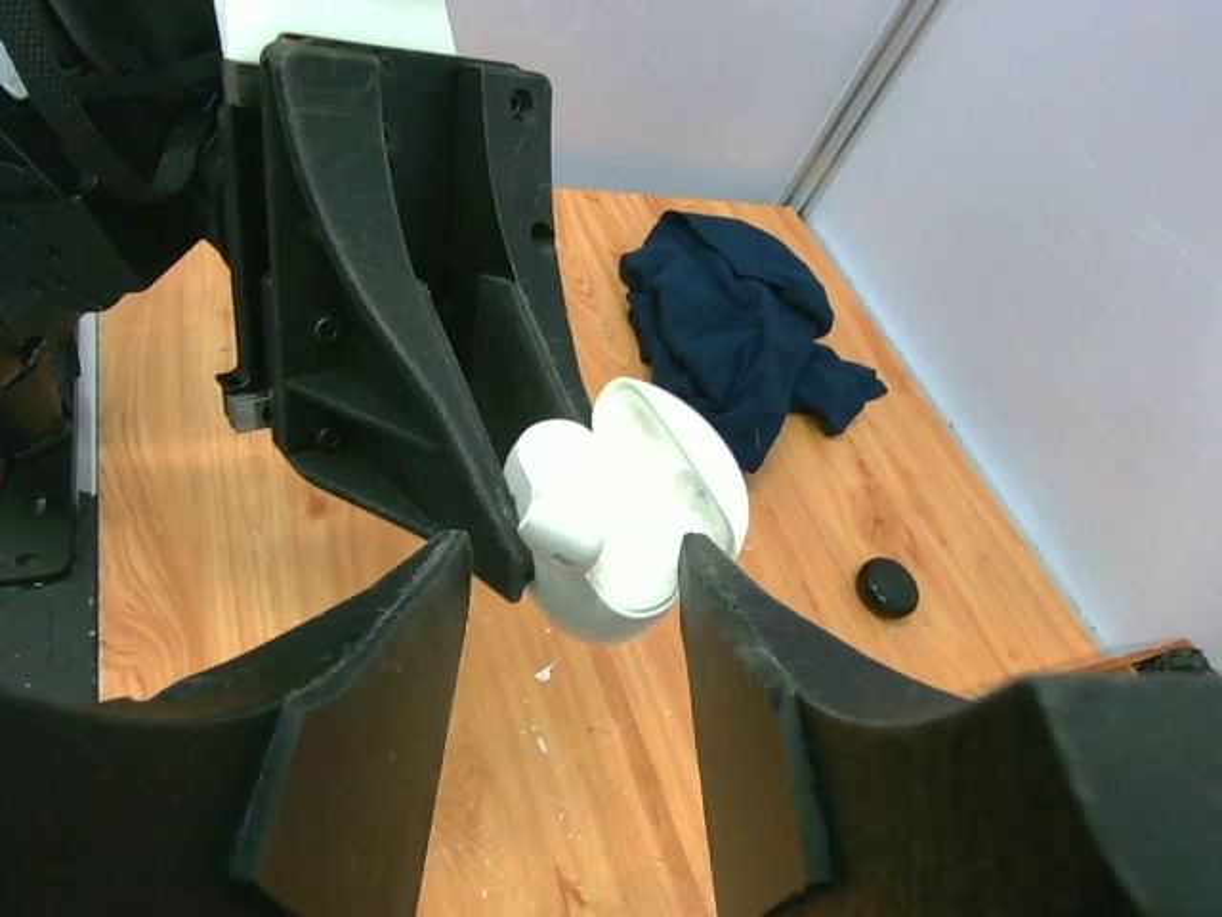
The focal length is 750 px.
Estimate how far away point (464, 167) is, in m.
0.19
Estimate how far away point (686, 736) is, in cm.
45.1
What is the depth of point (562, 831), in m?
0.40
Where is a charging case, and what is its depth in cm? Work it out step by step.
Location: (608, 495)
Opposite edges: (535, 558), (728, 450)
Size in the image = √((728 − 535)² + (558 − 450)²) = 221 px
Actual size ≈ 4.5 cm
Distance from the camera = focal length × actual size ÷ size in the image = 750 × 4.5 ÷ 221 = 15.3 cm
